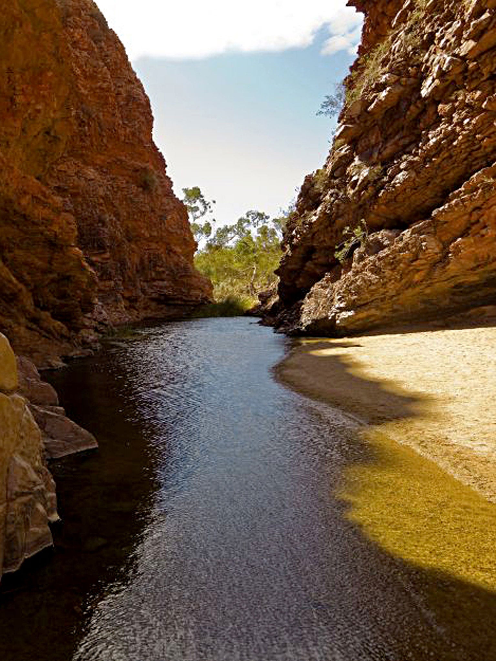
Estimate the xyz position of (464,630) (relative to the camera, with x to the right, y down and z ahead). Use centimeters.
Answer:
(192, 267, 378)

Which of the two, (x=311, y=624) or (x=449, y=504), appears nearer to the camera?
(x=311, y=624)

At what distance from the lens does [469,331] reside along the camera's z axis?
17.1 m

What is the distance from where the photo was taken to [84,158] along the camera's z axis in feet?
150

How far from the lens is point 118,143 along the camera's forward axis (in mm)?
49094

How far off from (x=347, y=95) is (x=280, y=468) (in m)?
29.3

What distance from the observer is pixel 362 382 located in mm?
12836

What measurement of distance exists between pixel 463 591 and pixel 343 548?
131 cm

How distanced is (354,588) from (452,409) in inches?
242

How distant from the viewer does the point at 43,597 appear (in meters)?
4.34

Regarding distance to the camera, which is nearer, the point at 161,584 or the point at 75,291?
the point at 161,584

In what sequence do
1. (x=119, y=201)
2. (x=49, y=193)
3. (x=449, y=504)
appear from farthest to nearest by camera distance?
(x=119, y=201) → (x=49, y=193) → (x=449, y=504)

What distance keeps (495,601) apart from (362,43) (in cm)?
3790

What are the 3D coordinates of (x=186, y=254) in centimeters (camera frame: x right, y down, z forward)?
(-833, -1039, 5788)

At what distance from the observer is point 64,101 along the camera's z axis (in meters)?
20.3

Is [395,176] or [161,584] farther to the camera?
[395,176]

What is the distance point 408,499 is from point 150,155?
5573 cm

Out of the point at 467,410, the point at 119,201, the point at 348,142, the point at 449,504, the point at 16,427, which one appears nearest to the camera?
the point at 16,427

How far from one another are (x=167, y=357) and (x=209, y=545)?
50.7 feet

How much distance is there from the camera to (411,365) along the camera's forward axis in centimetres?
1394

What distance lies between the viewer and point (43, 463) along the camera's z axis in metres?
6.02

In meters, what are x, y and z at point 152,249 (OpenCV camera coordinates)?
(-11.60, -9.94, 51.88)

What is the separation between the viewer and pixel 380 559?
4887 millimetres
